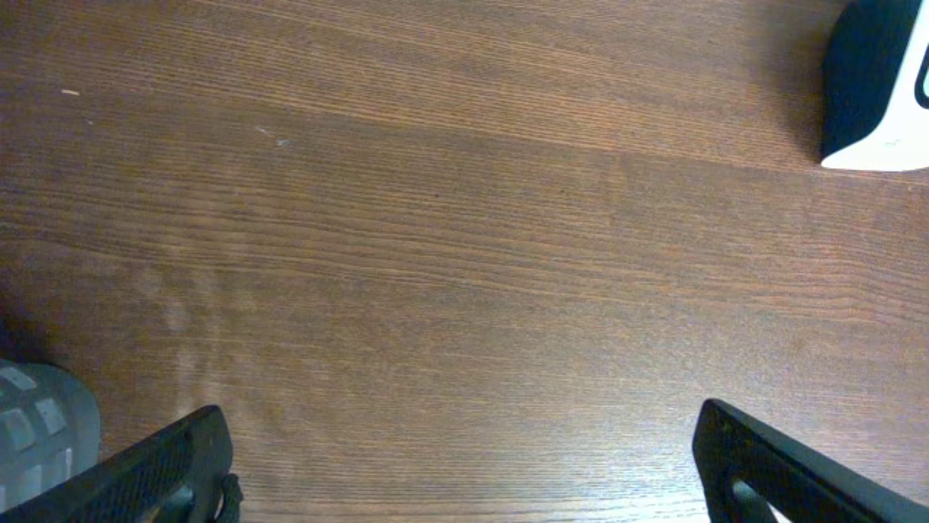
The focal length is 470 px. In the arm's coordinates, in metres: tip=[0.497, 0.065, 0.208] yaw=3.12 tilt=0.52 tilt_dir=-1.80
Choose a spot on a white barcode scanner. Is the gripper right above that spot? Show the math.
White barcode scanner: pixel (876, 137)
Spot straight below the gripper: (427, 330)
Offset right in the picture ≈ 0.281 m
Offset up in the picture ≈ 0.125 m
Picture right, in the arm's axes = (cos(yaw), sin(yaw)) = (cos(3.12), sin(3.12)) = (-1.000, 0.022)
Picture up, in the arm's axes = (-sin(yaw), cos(yaw)) = (-0.022, -1.000)
Move = offset right × picture right + offset up × picture up = 0.281 × (-1.000, 0.022) + 0.125 × (-0.022, -1.000) = (-0.284, -0.119) m
Target = tip + move = (0.497, 0.065) + (-0.284, -0.119) = (0.213, -0.054) m
Length of the move = √((-0.284)² + (-0.119)²) = 0.308 m
Lined up (within 0.02 m)? 0.308 ≥ 0.02, so no
